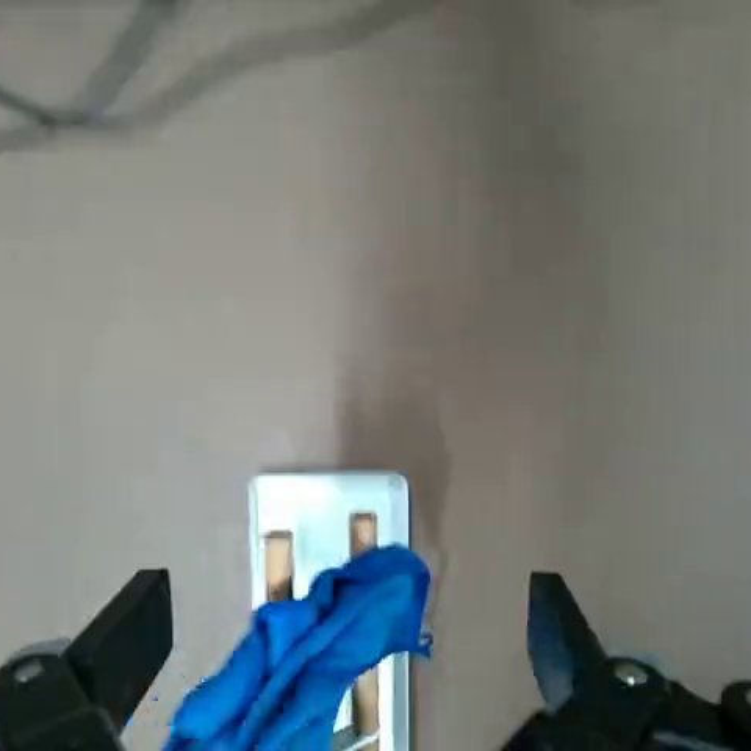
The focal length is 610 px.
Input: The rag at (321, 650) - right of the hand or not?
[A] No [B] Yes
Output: A
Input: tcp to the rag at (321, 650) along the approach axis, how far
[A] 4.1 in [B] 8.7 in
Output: A
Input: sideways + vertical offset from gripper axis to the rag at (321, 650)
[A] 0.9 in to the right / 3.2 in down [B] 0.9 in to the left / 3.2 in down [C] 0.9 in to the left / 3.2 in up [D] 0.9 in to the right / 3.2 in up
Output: B
